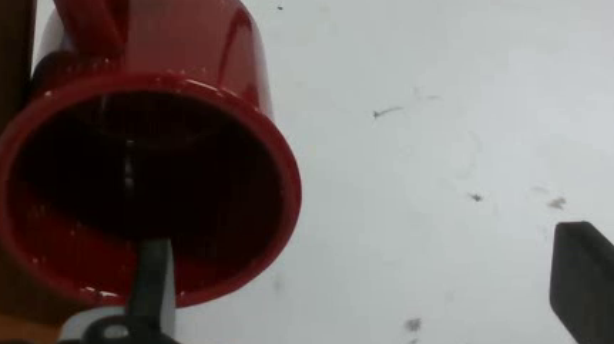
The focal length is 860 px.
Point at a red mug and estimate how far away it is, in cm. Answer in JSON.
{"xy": [146, 135], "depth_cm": 36.0}
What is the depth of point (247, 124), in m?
0.254
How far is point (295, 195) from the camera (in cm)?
27.5
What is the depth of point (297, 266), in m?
0.387
